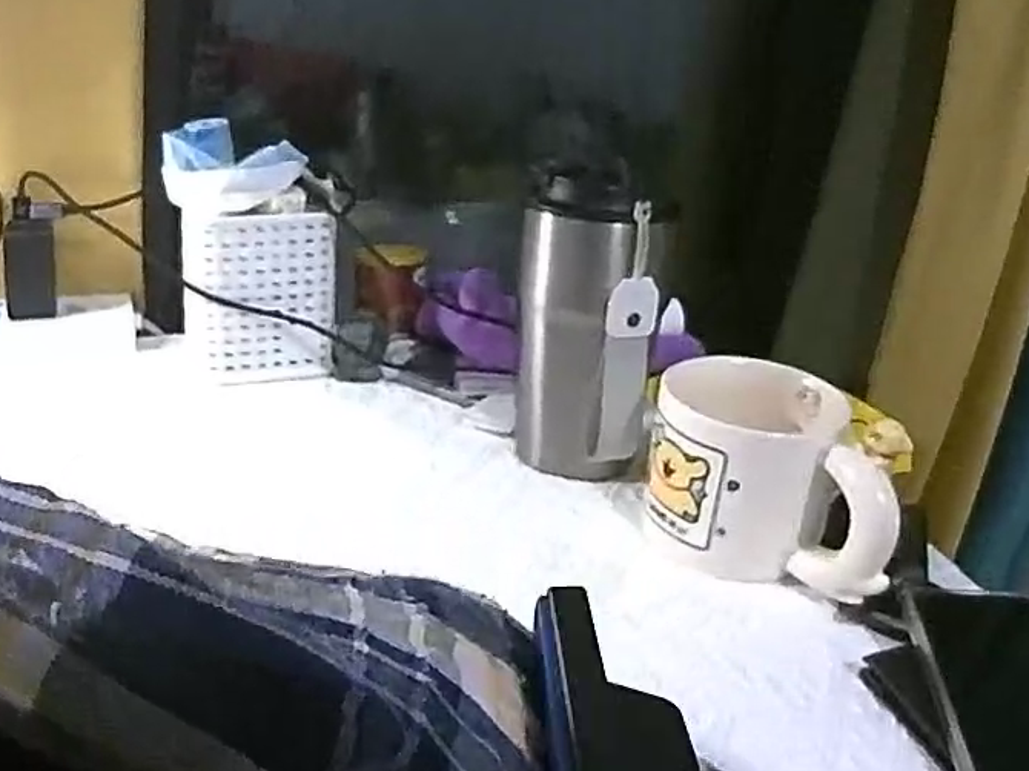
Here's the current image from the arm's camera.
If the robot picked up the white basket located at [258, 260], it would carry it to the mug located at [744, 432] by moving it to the right in the frame.
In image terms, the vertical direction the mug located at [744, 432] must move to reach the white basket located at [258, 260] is up.
